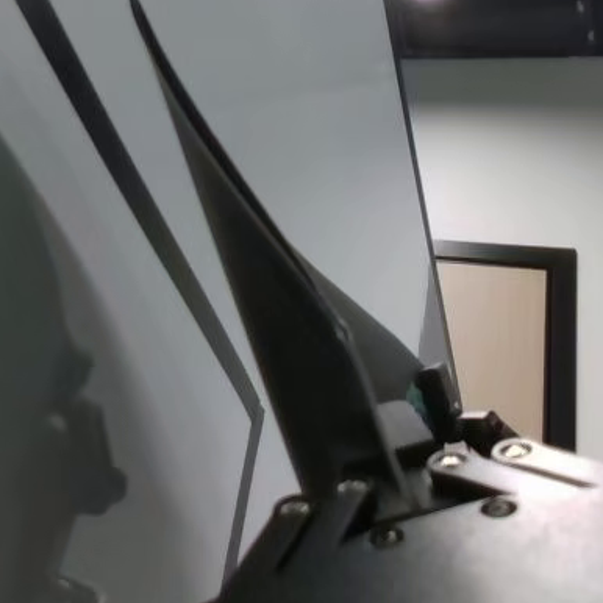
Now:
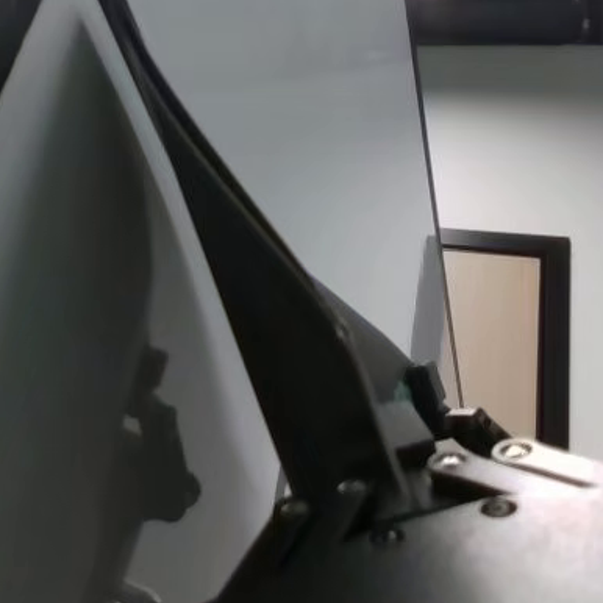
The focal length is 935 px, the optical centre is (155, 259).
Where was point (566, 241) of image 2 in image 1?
[572, 252]
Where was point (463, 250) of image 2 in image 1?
[467, 262]
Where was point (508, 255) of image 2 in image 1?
[512, 267]
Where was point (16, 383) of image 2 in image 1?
out of view
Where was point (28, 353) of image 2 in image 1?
out of view
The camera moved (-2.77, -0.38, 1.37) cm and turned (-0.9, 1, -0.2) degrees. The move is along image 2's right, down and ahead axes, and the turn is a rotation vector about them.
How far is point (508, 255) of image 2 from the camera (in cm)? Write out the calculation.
In image 1: (512, 267)
Lens distortion: small
Corrected for the turn = (512, 267) rotated by (0.9, -1, 0.2) degrees = (493, 254)
Disparity in x = 493 - 508 = -15 px
Pixels from centre = 493 - 155 = 338 px
Depth = (focal length · move right - pixels from centre · move ahead) / disparity = (935 · (-2.77) - 338 · 1.37) / (-15) = (-2589.95 - 463.06) / (-15) = -3053.01 / (-15) = 203.5 cm
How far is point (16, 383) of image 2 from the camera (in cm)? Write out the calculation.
In image 1: out of view, so can't triangulate
Depth by eye ≈ 23.2 cm
